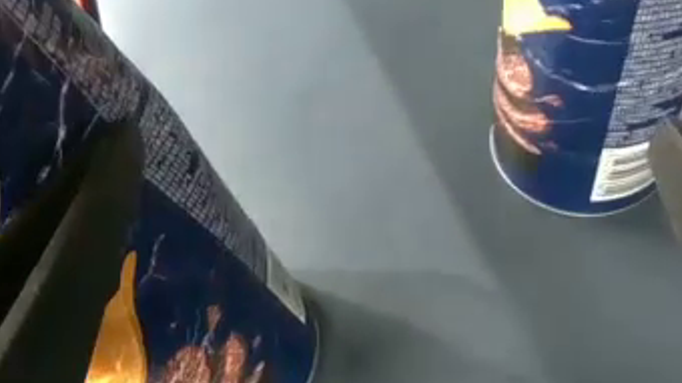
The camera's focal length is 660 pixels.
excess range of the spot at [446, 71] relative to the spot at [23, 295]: 21.5 centimetres.
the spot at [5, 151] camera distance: 10.4 centimetres.
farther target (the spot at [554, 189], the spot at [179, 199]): The spot at [554, 189].
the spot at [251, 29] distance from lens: 33.3 centimetres.
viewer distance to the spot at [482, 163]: 26.6 centimetres.
